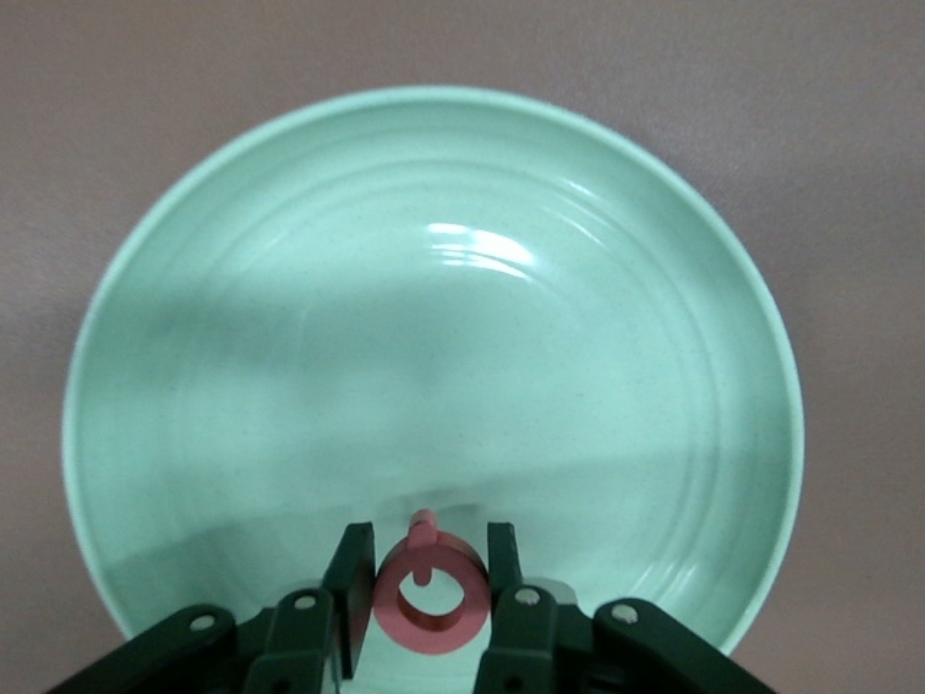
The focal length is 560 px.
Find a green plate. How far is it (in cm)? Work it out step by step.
Pixel: (174, 289)
Edge pixels: (73, 355), (797, 377)
Apparent span = √((797 - 73)² + (377 - 355)²) = 724 px
Physical span ≈ 19.1 cm
Depth = focal length · physical span / apparent span = 560 · 19.1 / 724 = 14.8 cm
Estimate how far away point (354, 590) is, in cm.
13.0
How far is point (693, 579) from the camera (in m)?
0.164
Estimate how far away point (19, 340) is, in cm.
17.0
